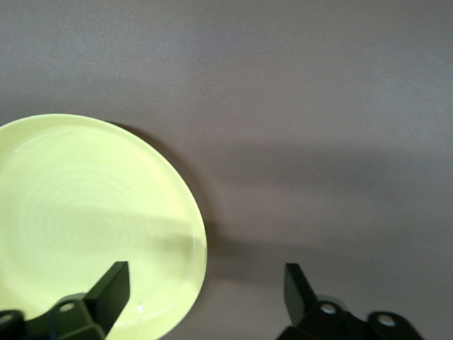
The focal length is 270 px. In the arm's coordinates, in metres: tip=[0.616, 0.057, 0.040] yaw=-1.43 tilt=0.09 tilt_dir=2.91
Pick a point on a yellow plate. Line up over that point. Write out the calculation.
Yellow plate: pixel (85, 219)
Going straight down, the gripper lands at: (214, 241)
Offset right in the image ≈ -0.094 m
Offset up in the image ≈ 0.017 m
Image right, in the arm's axes = (cos(yaw), sin(yaw)) = (cos(-1.43), sin(-1.43)) = (0.140, -0.990)
Image up, in the arm's axes = (-sin(yaw), cos(yaw)) = (0.990, 0.140)
Move = offset right * image right + offset up * image up = -0.094 * (0.140, -0.990) + 0.017 * (0.990, 0.140) = (0.004, 0.095) m
Target = tip + move = (0.616, 0.057) + (0.004, 0.095) = (0.620, 0.152) m
Distance to move = sqrt(0.004^2 + 0.095^2) = 0.095 m
Already lined up (within 0.02 m)? 0.095 >= 0.02, so no
